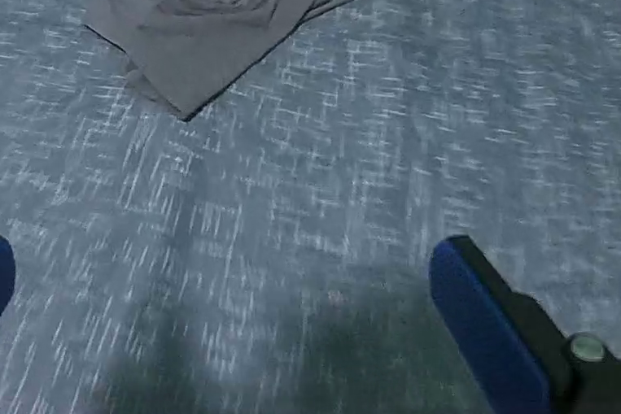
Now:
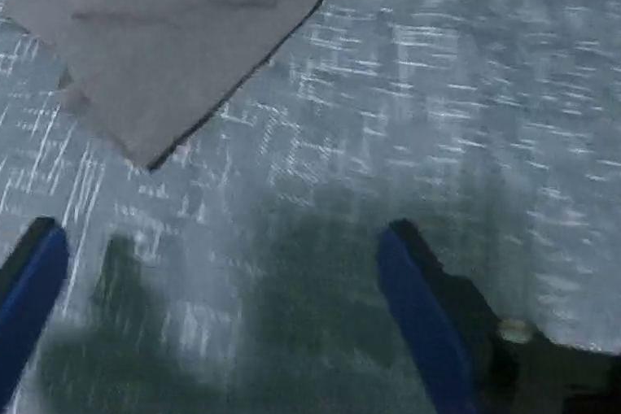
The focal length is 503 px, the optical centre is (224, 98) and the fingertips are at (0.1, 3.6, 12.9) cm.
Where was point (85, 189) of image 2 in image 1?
[143, 132]
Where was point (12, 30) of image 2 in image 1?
[90, 36]
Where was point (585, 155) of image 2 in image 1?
[483, 125]
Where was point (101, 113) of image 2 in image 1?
[156, 86]
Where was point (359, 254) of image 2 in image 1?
[318, 175]
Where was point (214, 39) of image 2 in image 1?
[228, 45]
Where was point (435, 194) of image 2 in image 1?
[368, 141]
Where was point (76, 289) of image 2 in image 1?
[136, 193]
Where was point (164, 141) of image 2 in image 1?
[196, 103]
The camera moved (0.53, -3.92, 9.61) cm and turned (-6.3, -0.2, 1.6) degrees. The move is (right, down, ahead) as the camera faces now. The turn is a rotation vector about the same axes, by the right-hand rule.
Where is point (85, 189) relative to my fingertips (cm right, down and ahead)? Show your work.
In image 1: (143, 132)
Lens distortion: small
Without the rotation = (143, 132) rotated by (6.3, 0.2, -1.6) degrees = (145, 79)
Parallax in y = 79 - 189 = -110 px
Pixels from centre = 79 - 98 = -19 px
Depth = (focal length * move down - pixels from centre * move ahead) / parallax = (503 * (-3.92) - (-19) * 9.61) / (-110) = (-1971.76 - (-182.59)) / (-110) = -1789.17 / (-110) = 16.3 cm
Right of the camera ~ -4.7 cm
Down from the camera ~ 3.1 cm
From the fingertips = (right, down, depth) - fingertips = (-4.7, 3.1, 16.3) - (0.1, 3.6, 12.9) = (-4.8, -0.5, 3.4) cm
If I closed now, would that point be between the fingertips? no
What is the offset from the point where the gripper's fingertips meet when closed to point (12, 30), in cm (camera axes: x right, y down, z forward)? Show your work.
In image 1: (90, 36)
Lens distortion: too large to triangulate
Depth ~ 19.2 cm
Right of the camera ~ -8.7 cm
Down from the camera ~ -2.8 cm
From the fingertips = (right, down, depth) - fingertips = (-8.7, -2.8, 19.2) - (0.1, 3.6, 12.9) = (-8.8, -6.4, 6.3) cm
If I closed now, would that point be between the fingertips? no
